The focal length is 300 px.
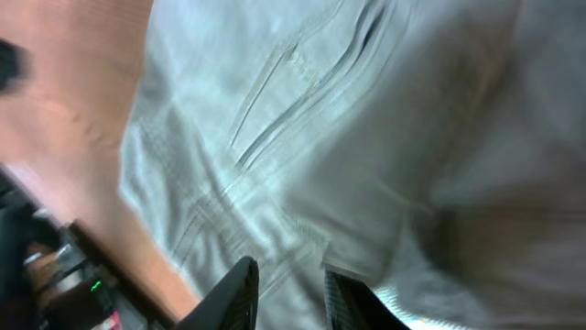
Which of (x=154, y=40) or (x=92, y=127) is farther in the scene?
(x=92, y=127)

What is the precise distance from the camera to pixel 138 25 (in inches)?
10.22

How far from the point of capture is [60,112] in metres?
0.416

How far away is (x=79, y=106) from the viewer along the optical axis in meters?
0.376

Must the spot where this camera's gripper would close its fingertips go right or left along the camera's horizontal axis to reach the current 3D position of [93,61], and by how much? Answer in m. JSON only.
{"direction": "left", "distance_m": 0.216}

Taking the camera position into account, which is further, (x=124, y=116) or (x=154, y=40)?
(x=124, y=116)

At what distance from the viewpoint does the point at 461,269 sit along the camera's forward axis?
0.152m

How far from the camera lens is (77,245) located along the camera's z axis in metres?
0.442

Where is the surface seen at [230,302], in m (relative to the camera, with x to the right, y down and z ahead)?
(-0.013, 0.030, 0.063)

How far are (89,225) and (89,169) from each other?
4.45 inches

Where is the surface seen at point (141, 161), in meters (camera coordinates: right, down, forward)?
(-0.158, -0.002, 0.315)

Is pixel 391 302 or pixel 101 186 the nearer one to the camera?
pixel 391 302

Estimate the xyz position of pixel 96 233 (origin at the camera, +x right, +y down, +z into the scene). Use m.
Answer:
(-0.299, 0.107, 0.455)

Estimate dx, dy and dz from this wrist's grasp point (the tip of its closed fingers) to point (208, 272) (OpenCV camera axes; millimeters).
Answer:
(-81, 73, 200)

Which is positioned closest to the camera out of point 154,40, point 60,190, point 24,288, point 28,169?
point 154,40

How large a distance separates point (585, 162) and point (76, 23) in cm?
43.6

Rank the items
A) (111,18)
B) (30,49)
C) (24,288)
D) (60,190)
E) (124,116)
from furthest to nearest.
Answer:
(60,190) > (30,49) > (24,288) > (124,116) > (111,18)

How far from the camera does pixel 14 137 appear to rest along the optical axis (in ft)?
1.900

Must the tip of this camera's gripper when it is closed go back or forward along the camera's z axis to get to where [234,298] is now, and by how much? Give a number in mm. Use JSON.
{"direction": "back", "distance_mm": 29}

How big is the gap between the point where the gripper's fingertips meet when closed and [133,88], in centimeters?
27.1

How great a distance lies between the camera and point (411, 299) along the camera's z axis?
6.81 inches

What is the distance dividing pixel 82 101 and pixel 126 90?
116 millimetres

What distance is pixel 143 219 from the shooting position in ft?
1.148

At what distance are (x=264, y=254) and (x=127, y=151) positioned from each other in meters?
0.206

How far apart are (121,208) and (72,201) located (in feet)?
0.568

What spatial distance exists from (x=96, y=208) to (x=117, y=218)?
0.213ft

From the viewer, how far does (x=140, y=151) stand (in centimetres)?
31.1
